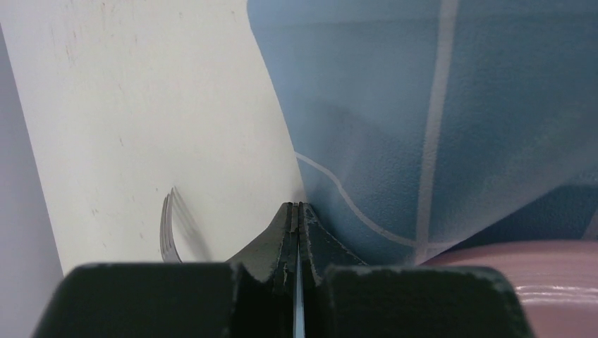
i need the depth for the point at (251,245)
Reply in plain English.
3.5 inches, roughly.

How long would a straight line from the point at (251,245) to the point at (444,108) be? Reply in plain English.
They're about 3.4 inches apart.

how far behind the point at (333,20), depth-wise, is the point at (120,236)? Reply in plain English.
By about 5.2 inches.

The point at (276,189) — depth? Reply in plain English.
It's roughly 6.2 inches from the lens.

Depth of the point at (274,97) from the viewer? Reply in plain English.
The camera is 5.7 inches from the point at (274,97).

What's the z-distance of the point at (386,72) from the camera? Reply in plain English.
Depth: 4.8 inches.

